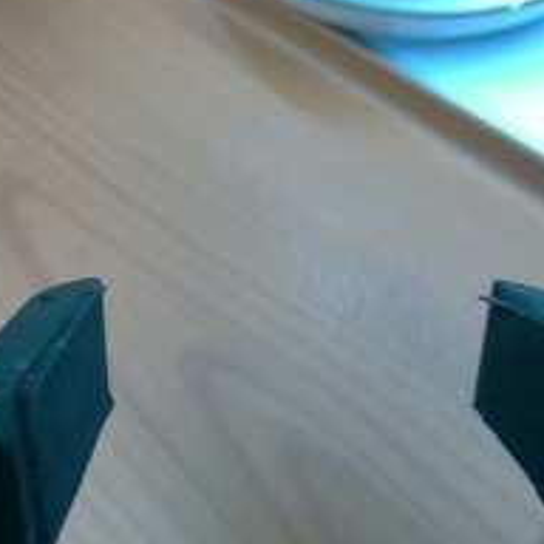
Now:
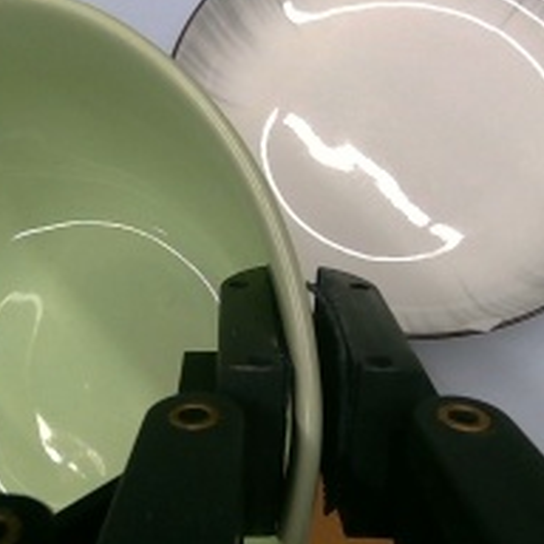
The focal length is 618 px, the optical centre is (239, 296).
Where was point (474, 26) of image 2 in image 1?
out of view
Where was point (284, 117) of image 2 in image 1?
out of view
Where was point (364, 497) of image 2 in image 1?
on the gripper
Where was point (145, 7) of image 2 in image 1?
out of view
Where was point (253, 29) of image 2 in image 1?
out of view
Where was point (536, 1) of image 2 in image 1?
out of view
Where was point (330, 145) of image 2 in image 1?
out of view
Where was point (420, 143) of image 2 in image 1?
out of view
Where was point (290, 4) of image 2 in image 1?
out of view
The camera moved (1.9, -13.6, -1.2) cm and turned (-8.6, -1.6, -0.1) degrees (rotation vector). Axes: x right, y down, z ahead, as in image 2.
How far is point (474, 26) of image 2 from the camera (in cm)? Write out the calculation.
Same point in image 1: out of view, so can't triangulate
Depth ≈ 25.7 cm
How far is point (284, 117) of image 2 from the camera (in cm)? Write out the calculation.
Same point in image 1: out of view, so can't triangulate
Depth ≈ 25.4 cm
